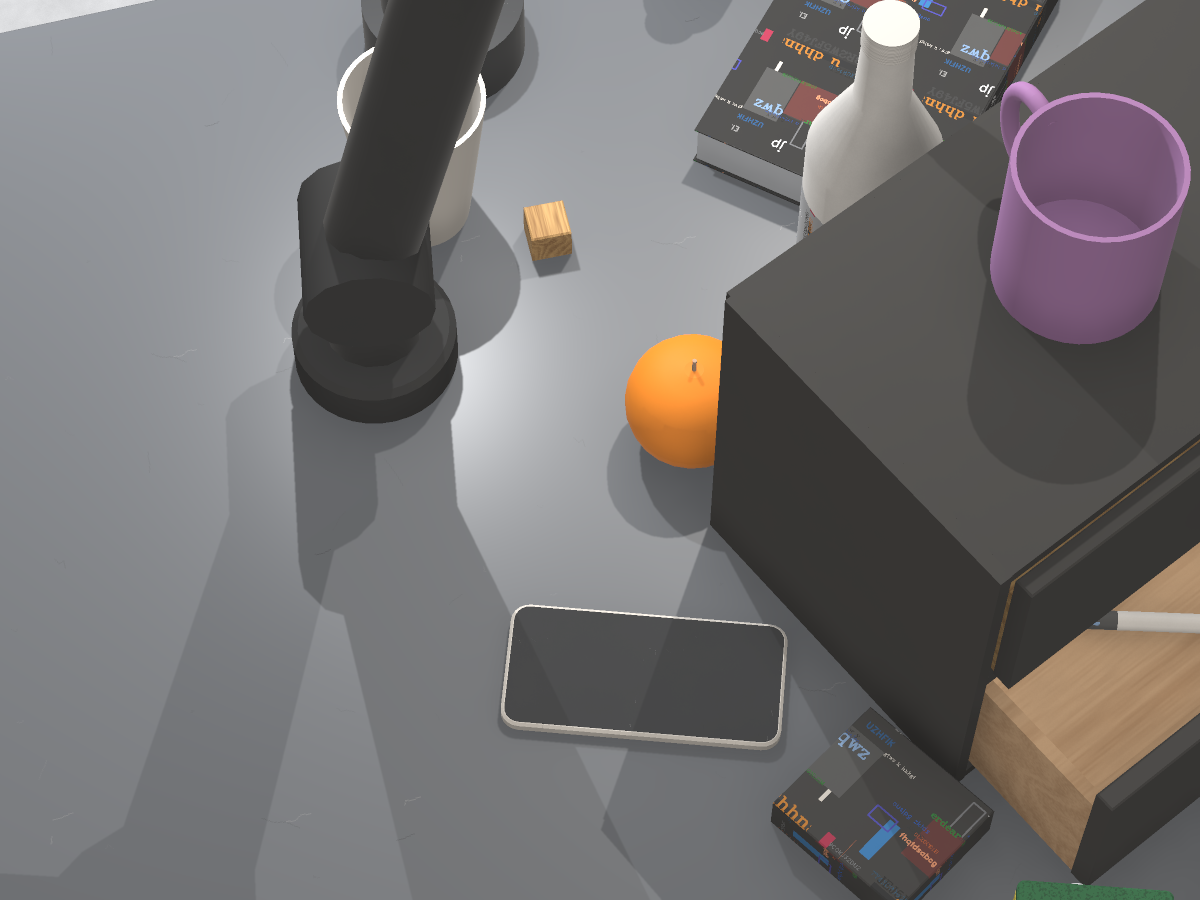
What's the distance between the point at 789,602 and the phone at 645,677 (m)?

It comes to 0.09 m.

What's the camera's distance to the mug at 1089,192 (m)?

Maybe 1.76 m.

Report the point-to-point distance between the mug at 1089,192 and the box at 881,813. Use m.

Around 0.36 m.

How far from the camera would you say the cube at 547,230 is (m)?

Estimated at 2.03 m.

What's the straight distance from the point at 1028,785 over to the cube at 547,230 (m)?

It's about 0.46 m.

Say the depth of the point at 875,743. Use m.

1.86 m or so.

Estimate depth: the phone at 645,677. Use m.

Maybe 1.90 m.

